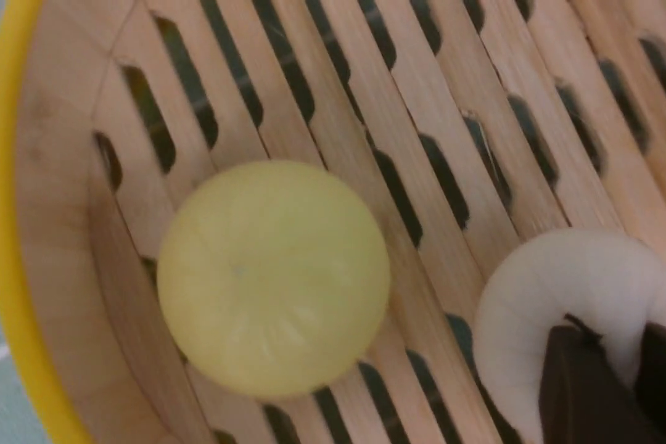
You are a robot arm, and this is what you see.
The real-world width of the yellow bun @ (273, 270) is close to 5.3 cm.
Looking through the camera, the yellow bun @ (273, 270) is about 12.0 cm away.
